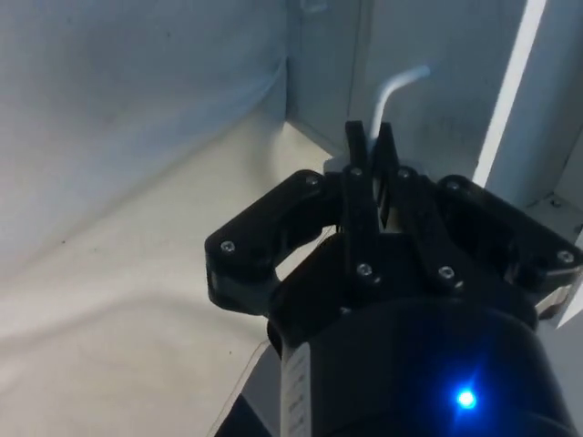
The distance of the surface at 57,127 from the surface at 248,405 is about 1328 millimeters.
The camera is separated from the surface at 271,174 by 629 millimeters.
Along the camera's viewing axis, the surface at 115,417 is 728 millimeters out.
In the depth comparison of the surface at 248,405 and the surface at 5,381, the closer one is the surface at 5,381.
The photo places the surface at 57,127 at a depth of 454 millimeters.
